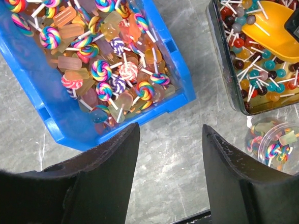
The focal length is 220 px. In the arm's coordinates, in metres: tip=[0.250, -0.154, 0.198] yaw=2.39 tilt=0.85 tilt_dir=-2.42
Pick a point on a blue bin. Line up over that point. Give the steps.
Blue bin: at (30, 96)
Spot straight below the gripper: (163, 112)
Error right in the picture ≈ -0.131 m
Error up in the picture ≈ 0.020 m
Picture right, in the arm's axes = (cos(yaw), sin(yaw)) = (cos(2.39), sin(2.39)) = (-0.731, 0.683)
Picture up, in the arm's axes = (-sin(yaw), cos(yaw)) = (-0.683, -0.731)
Move = error right × picture right + error up × picture up = -0.131 × (-0.731, 0.683) + 0.020 × (-0.683, -0.731) = (0.082, -0.104) m
Goal = tip + move = (0.250, -0.154) + (0.082, -0.104) = (0.332, -0.258) m
Distance to move = √(0.082² + (-0.104)²) = 0.132 m
Lined up before moving (within 0.02 m)? 0.132 ≥ 0.02, so no
